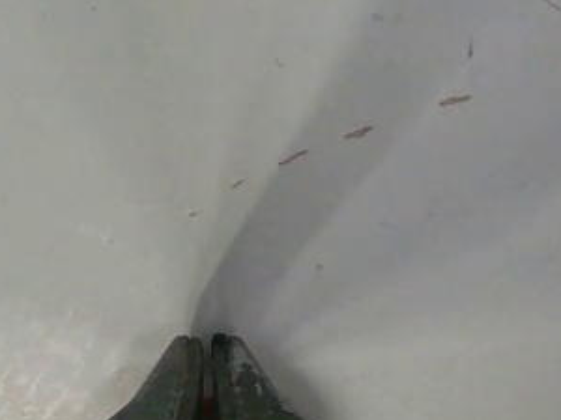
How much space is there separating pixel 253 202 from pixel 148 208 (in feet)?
0.061

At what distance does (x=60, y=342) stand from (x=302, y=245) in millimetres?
52

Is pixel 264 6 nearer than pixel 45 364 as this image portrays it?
Yes

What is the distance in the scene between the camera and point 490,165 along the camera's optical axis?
0.427 feet

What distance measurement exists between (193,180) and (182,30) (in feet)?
0.082

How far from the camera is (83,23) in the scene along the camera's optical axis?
128 millimetres

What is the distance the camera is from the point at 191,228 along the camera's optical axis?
0.459ft

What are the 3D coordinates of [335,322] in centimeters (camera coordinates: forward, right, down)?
(14.4, 0.9, 2.0)

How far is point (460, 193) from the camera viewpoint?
132 millimetres

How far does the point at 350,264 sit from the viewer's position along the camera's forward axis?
13.9 centimetres

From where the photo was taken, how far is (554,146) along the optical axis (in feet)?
0.419

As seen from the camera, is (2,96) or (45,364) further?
(45,364)

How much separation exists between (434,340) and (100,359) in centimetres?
6.3

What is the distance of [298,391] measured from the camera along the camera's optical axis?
151 millimetres

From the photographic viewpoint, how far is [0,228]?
144mm

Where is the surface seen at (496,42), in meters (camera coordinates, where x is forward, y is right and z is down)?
(0.123, 0.031, -0.025)

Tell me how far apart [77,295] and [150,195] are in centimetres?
2.6

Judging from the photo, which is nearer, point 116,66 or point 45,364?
point 116,66

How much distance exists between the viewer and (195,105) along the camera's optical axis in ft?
0.430

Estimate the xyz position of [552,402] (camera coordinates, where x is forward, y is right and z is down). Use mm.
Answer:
(146, 48, 34)

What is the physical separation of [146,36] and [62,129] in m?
0.022
